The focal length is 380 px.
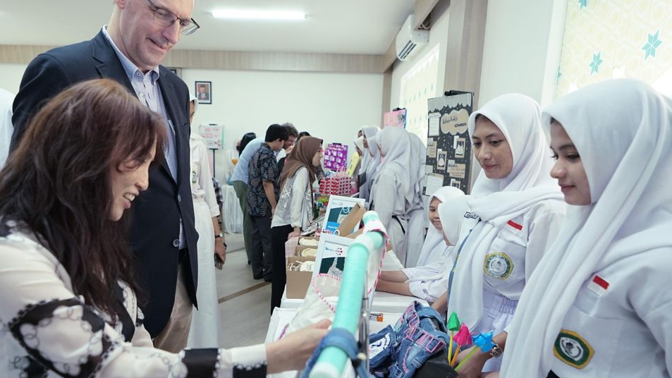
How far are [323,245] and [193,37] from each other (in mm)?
6458

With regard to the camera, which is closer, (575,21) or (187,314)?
(187,314)

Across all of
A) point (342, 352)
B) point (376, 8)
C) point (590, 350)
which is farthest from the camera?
point (376, 8)

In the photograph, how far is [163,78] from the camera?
1.32 m

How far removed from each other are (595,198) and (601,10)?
1.27 meters

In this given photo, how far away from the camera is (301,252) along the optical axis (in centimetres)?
205

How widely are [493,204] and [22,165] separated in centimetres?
137

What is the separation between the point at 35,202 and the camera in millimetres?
629

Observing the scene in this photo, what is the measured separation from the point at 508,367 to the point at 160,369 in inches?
33.3

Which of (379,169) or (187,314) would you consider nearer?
(187,314)

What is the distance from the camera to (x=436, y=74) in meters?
4.77

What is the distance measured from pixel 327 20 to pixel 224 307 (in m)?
4.14

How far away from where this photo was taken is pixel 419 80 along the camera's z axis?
5545mm

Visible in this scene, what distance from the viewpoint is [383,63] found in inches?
301

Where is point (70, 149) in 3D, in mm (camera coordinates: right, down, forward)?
(-451, -68, 638)

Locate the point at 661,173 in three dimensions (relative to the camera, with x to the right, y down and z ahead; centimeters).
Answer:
(70, -3, 84)

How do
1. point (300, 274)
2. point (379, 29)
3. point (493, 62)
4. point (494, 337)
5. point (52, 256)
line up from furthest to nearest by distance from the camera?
point (379, 29) → point (493, 62) → point (300, 274) → point (494, 337) → point (52, 256)

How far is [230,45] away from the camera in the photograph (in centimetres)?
727

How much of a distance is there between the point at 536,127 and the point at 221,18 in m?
5.16

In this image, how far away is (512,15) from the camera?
2.58 meters

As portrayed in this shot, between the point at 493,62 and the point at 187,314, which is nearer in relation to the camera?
the point at 187,314

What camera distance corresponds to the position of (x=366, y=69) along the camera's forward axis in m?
7.81

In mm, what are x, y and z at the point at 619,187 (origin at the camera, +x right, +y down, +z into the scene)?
(619, -4, 848)
